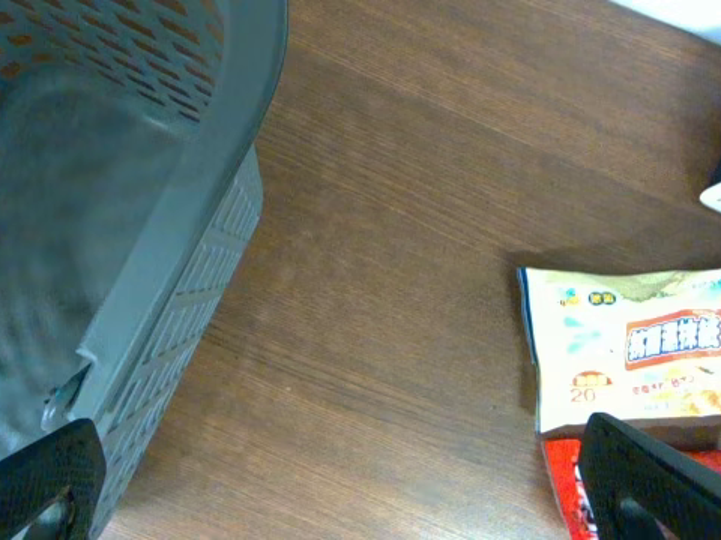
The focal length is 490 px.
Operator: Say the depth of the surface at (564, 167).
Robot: Roughly 0.432 metres.
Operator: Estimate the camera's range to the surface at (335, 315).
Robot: It's about 0.421 metres away.
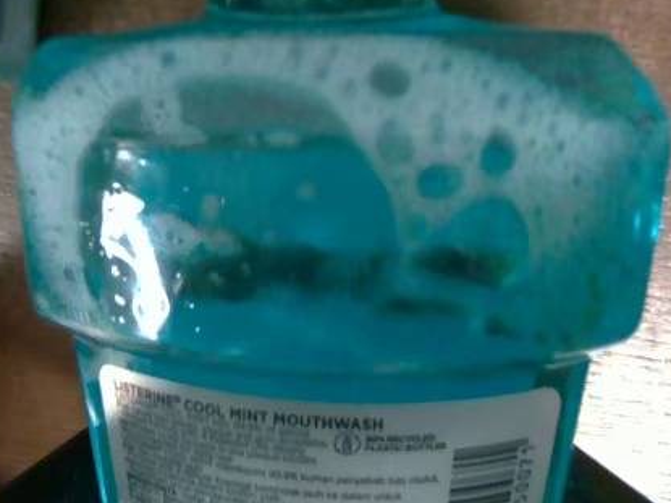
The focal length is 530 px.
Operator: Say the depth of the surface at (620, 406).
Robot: Roughly 0.096 metres.
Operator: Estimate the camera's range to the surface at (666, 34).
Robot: It's about 0.077 metres away.
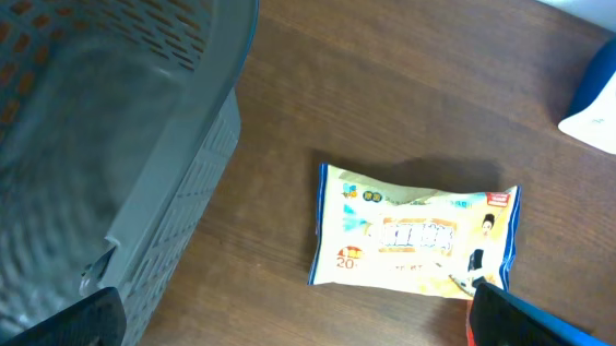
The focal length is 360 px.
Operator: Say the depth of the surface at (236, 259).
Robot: Roughly 0.416 metres.
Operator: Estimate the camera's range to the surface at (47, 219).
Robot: It's about 0.387 metres away.
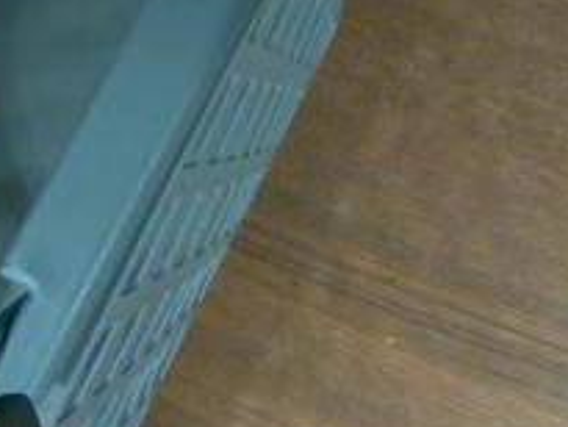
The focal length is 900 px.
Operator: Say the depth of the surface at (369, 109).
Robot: Roughly 0.423 metres.
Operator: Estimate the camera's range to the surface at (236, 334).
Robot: It's about 0.443 metres away.
